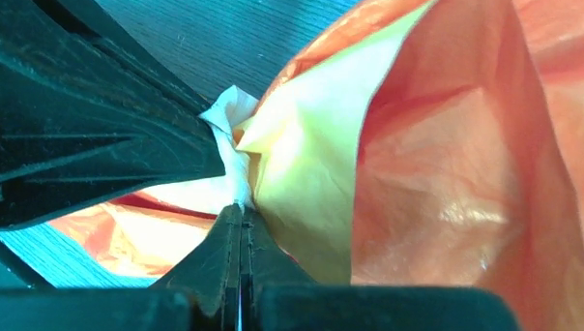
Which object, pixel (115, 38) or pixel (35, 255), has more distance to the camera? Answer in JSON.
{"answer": "pixel (35, 255)"}

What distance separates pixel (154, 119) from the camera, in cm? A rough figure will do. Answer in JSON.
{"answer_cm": 11}

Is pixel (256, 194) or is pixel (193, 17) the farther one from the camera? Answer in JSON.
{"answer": "pixel (193, 17)"}

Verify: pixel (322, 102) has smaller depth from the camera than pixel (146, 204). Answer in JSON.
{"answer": true}

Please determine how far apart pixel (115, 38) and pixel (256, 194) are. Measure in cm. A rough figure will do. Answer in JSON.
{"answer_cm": 6}

